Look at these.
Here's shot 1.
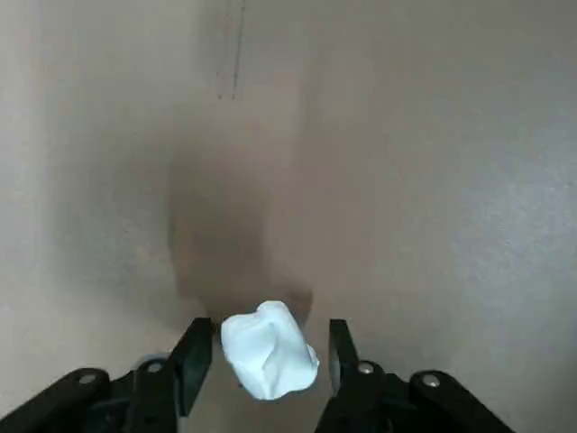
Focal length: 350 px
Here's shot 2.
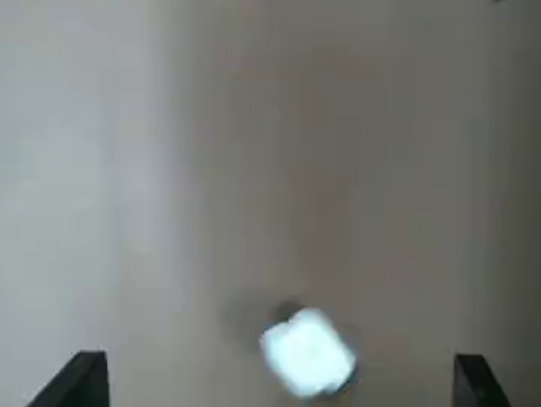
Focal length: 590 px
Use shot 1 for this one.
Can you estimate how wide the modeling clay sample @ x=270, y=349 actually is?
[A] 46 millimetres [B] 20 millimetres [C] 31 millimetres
[C] 31 millimetres
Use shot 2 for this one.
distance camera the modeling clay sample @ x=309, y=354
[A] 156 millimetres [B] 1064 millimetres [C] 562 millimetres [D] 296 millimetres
[D] 296 millimetres
